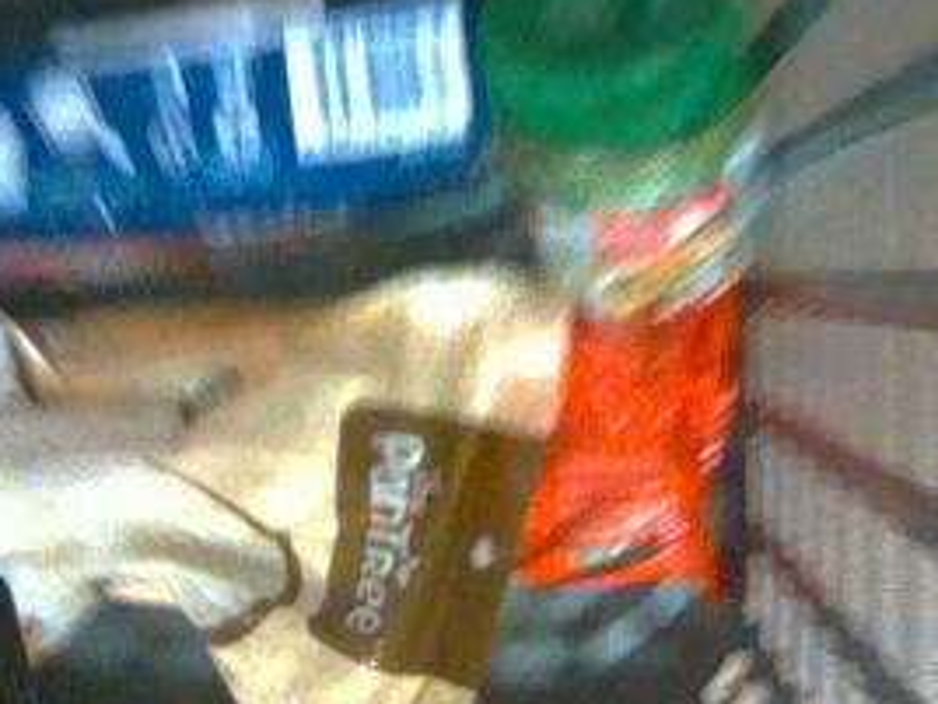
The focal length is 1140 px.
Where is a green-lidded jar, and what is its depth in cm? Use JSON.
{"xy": [610, 36], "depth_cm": 28.4}
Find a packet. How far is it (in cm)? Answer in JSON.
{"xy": [292, 506], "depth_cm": 30.0}
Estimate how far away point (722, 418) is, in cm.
34.1
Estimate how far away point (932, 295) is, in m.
0.377
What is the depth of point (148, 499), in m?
0.304
